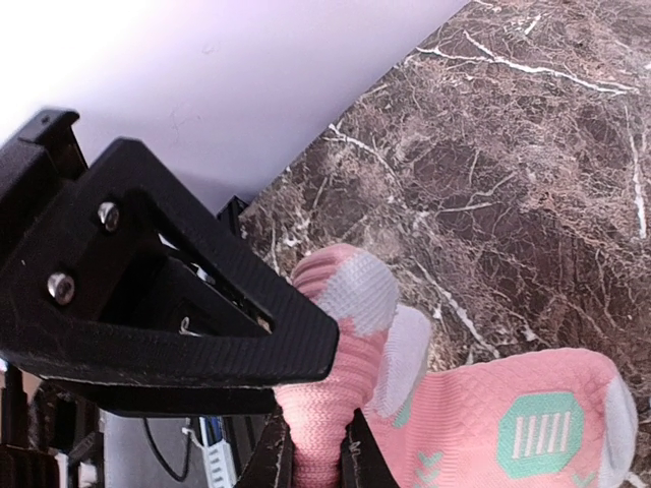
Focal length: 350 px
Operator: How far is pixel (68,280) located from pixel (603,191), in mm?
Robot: Approx. 288 mm.
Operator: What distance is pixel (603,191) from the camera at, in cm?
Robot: Approx. 18.4 cm.
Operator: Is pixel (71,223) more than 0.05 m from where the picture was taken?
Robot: Yes.
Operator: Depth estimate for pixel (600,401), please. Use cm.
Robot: Approx. 11.7 cm.
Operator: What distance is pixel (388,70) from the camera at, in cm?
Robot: Approx. 45.5 cm.
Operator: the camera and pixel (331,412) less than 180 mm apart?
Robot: Yes.
